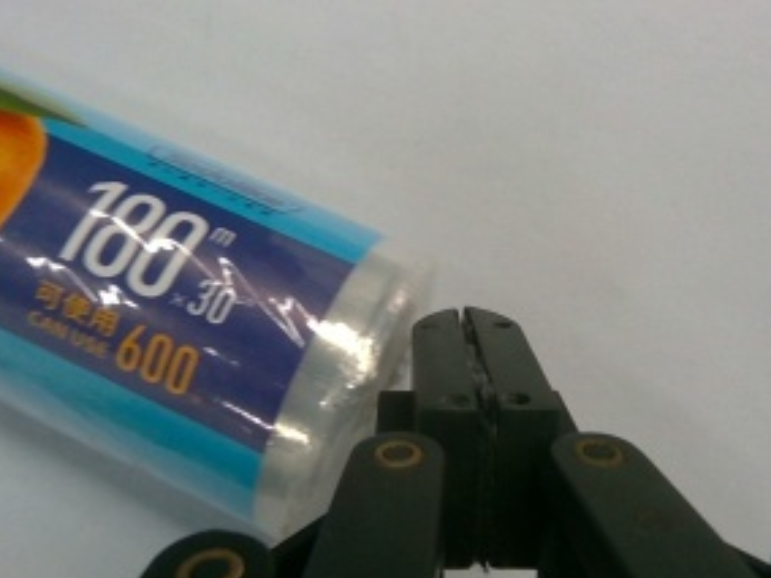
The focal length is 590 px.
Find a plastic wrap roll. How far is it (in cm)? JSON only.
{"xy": [169, 307], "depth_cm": 8.9}
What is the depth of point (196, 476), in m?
0.096
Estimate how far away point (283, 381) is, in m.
0.089
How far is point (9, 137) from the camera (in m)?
0.096
